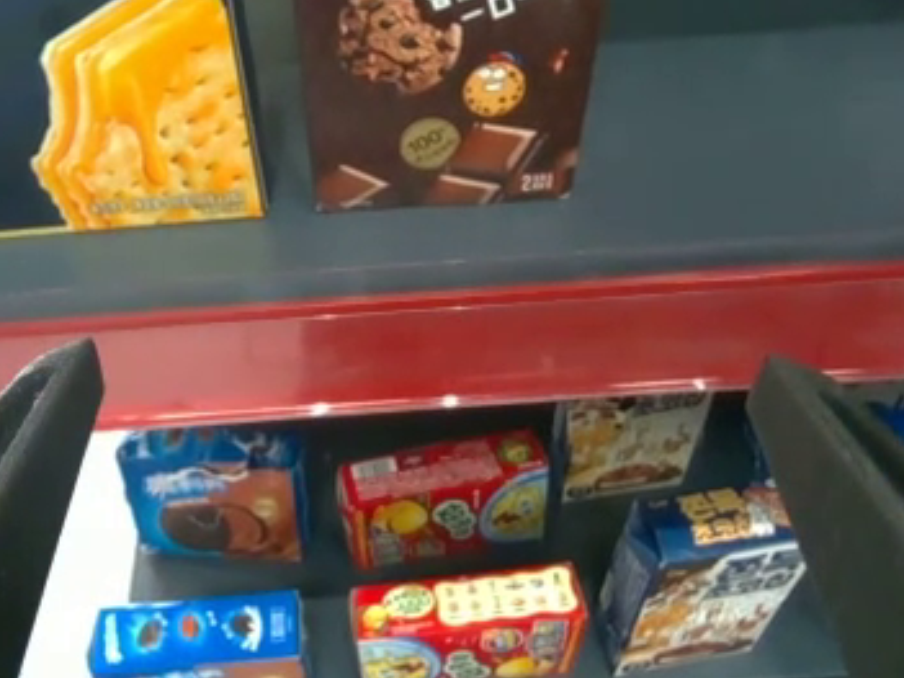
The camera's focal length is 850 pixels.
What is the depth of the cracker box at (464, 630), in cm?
51.7
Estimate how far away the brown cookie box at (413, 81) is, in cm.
24.7
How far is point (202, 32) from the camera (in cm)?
23.1
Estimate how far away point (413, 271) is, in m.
0.261
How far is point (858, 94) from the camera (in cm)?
31.8
